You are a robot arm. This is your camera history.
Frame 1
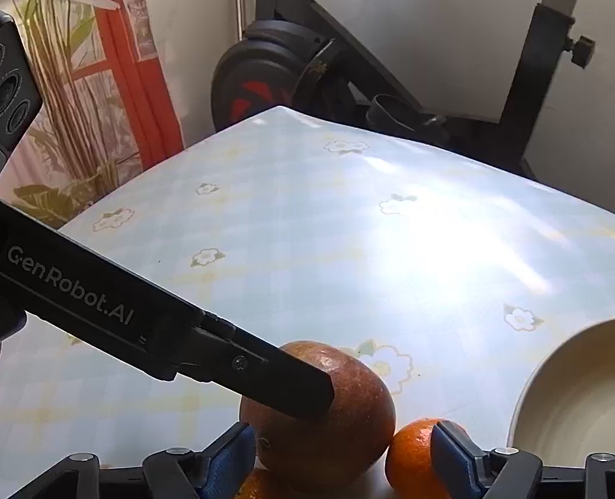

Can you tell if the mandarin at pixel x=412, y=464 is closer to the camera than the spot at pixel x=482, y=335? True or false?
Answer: true
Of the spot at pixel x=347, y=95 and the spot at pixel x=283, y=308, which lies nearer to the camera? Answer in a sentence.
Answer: Out of the spot at pixel x=347, y=95 and the spot at pixel x=283, y=308, closest to the camera is the spot at pixel x=283, y=308.
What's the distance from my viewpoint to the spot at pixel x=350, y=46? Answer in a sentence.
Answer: The picture puts the spot at pixel x=350, y=46 at a depth of 817 mm.
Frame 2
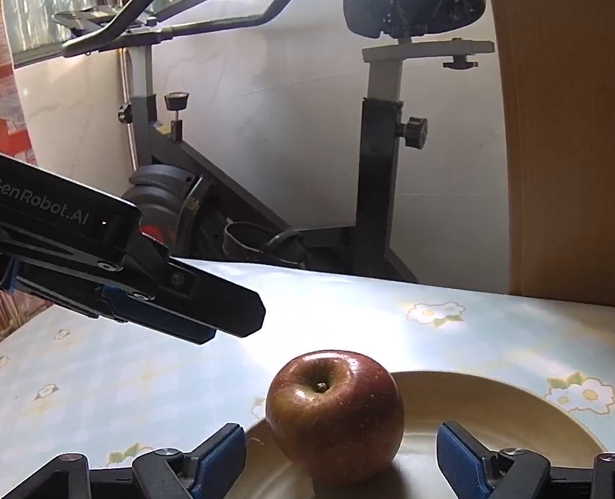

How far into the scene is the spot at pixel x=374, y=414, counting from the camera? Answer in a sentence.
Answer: The spot at pixel x=374, y=414 appears at a camera distance of 175 mm.
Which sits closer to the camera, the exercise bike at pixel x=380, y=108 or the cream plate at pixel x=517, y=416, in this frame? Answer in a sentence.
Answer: Weighing the exercise bike at pixel x=380, y=108 against the cream plate at pixel x=517, y=416 for camera distance, the nearer is the cream plate.
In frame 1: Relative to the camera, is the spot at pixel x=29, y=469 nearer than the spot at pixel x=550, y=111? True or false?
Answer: true
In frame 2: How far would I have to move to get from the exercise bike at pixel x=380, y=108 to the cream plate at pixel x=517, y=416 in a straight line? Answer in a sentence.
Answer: The segment joining the exercise bike at pixel x=380, y=108 and the cream plate at pixel x=517, y=416 has a length of 588 mm.
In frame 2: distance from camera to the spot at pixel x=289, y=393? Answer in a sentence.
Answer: Along the camera's viewing axis, the spot at pixel x=289, y=393 is 186 mm out.
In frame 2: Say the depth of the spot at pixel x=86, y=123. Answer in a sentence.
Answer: The camera sees the spot at pixel x=86, y=123 at a depth of 1206 mm.
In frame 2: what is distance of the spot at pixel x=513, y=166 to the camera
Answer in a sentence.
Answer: The spot at pixel x=513, y=166 sits 331 mm from the camera.
